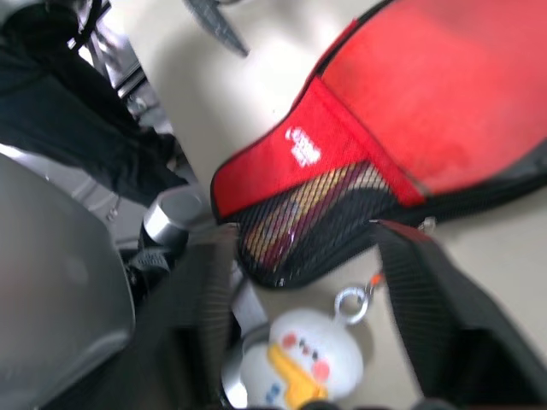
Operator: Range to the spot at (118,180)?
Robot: 0.914 m
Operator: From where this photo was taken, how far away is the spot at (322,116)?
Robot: 0.238 m
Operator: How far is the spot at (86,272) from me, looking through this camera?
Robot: 0.247 m
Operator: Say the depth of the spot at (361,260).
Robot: 0.215 m
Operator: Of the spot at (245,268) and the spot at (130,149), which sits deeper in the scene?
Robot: The spot at (130,149)
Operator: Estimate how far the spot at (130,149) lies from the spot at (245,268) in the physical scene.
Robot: 0.801 m
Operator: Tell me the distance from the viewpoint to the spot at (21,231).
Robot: 0.220 m
